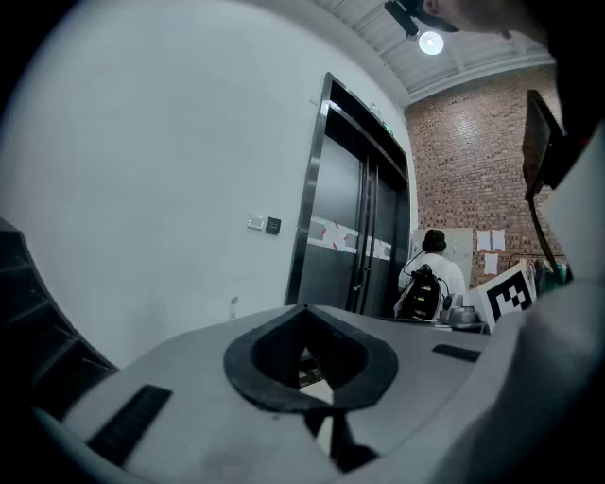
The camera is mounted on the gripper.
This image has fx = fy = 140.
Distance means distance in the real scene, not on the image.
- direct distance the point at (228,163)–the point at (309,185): 540 mm.
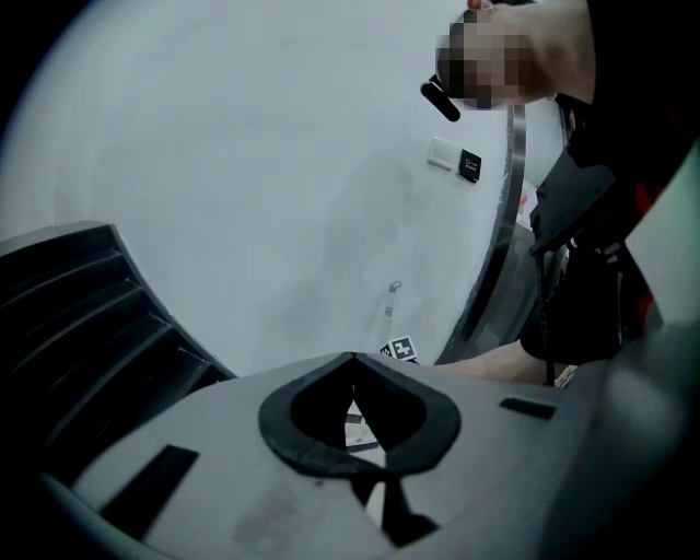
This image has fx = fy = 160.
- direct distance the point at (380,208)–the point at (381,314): 355 mm.
